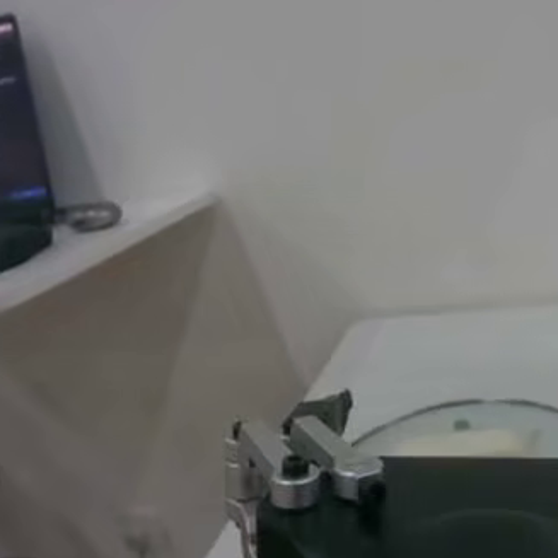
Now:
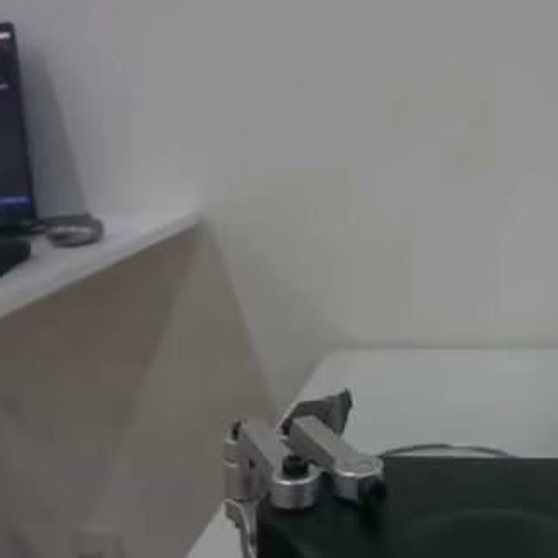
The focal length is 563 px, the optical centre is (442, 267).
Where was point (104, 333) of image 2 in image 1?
[131, 320]
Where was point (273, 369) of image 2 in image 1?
[299, 343]
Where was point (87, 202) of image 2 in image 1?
[103, 188]
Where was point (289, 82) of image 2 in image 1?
[292, 51]
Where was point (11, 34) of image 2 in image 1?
[13, 26]
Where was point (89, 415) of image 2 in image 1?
[123, 402]
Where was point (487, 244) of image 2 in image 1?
[504, 202]
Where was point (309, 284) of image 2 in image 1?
[328, 255]
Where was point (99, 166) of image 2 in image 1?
[112, 152]
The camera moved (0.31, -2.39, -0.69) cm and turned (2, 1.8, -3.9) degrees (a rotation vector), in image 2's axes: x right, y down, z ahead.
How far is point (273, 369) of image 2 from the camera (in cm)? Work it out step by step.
In image 1: (299, 343)
Lens distortion: small
Corrected for the turn = (299, 343) rotated by (-2, -1.8, 3.9) degrees = (274, 353)
Shift in y = 353 - 369 = -16 px
Pixels from centre = 353 - 267 = 86 px
Depth = (focal length × move down - pixels from centre × move ahead) / shift = (563 × (-2.39) - 86 × (-0.69)) / (-16) = (-1345.57 - (-59.34)) / (-16) = -1286.23 / (-16) = 80.4 cm
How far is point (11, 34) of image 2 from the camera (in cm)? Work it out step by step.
In image 1: (13, 26)
Lens distortion: too large to triangulate
Depth ≈ 69.3 cm
